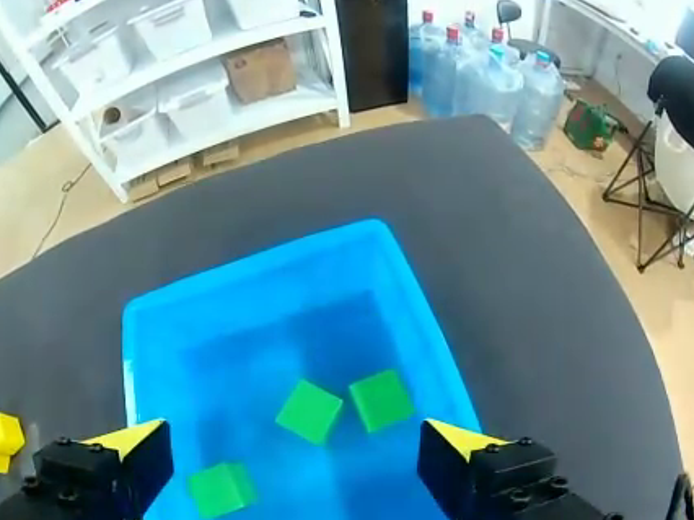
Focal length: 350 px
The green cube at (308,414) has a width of 3.0 cm.
